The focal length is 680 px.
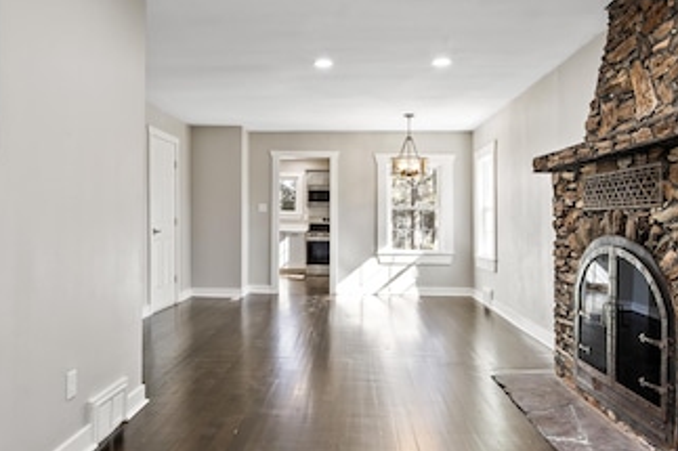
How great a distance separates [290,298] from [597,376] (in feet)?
19.6

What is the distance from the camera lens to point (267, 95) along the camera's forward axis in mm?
7444

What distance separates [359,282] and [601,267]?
621 cm

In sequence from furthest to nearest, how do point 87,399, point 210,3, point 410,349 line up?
point 410,349 → point 210,3 → point 87,399

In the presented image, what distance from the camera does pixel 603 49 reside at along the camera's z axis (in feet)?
16.1

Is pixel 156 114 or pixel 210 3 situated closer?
pixel 210 3

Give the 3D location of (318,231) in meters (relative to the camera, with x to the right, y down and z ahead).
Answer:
(-0.48, 0.18, 15.24)

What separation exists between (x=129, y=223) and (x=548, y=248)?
4.01 meters

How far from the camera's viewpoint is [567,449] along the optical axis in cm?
327

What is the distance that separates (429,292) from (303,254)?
20.2 feet

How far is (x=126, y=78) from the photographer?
3.88 meters

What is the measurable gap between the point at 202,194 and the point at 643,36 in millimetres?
6803

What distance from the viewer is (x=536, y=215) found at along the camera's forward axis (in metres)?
6.80

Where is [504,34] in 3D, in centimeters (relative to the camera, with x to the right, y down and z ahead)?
(120, -137, 515)

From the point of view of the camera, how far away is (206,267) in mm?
9766

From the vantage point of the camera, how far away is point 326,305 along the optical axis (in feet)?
29.2

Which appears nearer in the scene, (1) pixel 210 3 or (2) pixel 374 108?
(1) pixel 210 3

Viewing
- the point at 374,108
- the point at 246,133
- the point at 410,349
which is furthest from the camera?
the point at 246,133

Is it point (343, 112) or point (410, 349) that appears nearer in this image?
point (410, 349)

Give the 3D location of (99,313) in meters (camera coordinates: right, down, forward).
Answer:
(-1.22, 0.45, 3.42)

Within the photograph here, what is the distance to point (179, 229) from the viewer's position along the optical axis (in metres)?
9.28

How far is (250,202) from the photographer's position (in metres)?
10.2

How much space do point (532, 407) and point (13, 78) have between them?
10.5ft
